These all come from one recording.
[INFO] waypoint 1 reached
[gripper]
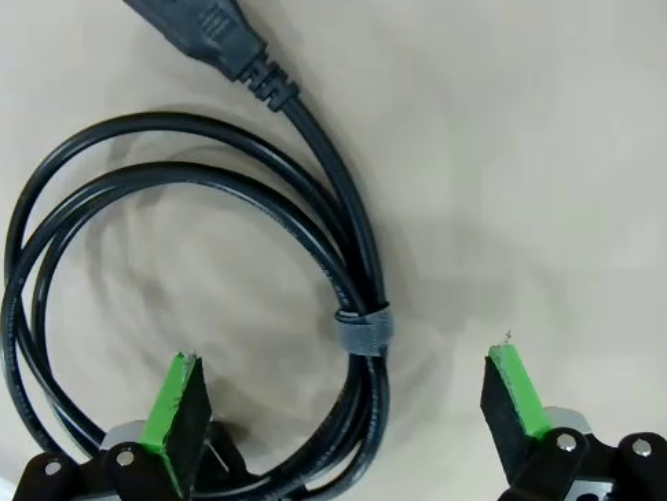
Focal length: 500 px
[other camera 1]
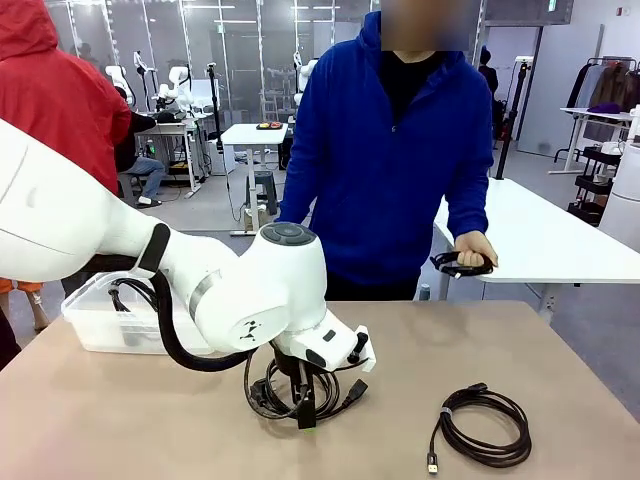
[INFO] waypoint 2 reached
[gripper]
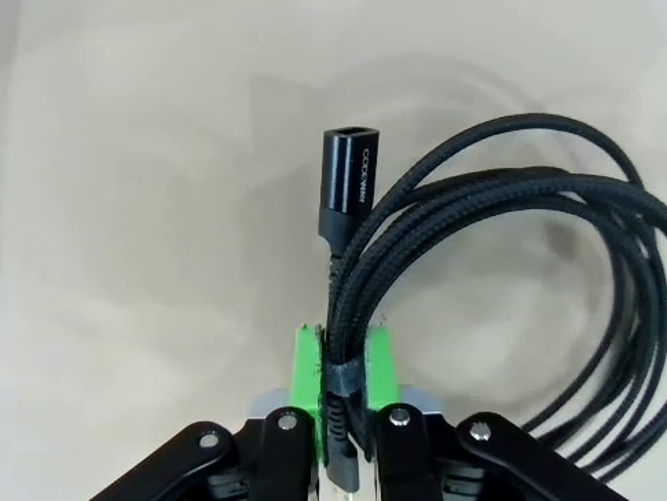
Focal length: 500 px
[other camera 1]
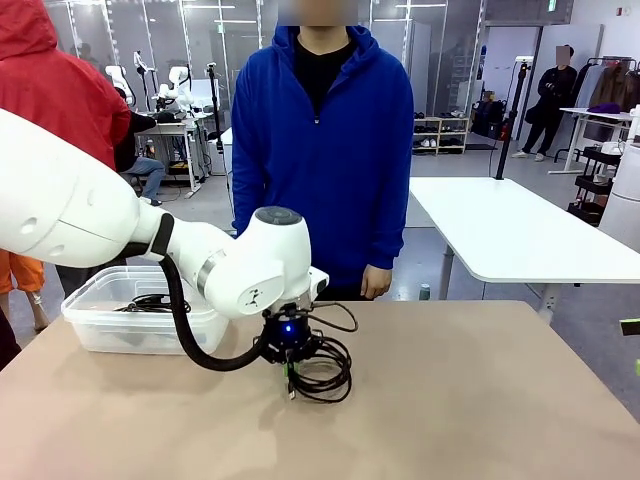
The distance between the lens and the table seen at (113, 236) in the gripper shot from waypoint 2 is 0.17 m.
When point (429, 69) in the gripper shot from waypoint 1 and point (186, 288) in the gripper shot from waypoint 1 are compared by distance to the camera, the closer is point (429, 69) in the gripper shot from waypoint 1.
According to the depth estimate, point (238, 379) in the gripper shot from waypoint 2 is 0.18 m from the camera.
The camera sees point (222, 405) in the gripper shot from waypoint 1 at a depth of 0.21 m.
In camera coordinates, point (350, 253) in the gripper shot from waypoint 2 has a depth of 0.14 m.
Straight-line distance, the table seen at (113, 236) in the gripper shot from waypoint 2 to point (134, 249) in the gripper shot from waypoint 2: 0.01 m.
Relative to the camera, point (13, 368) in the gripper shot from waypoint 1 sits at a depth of 0.15 m.
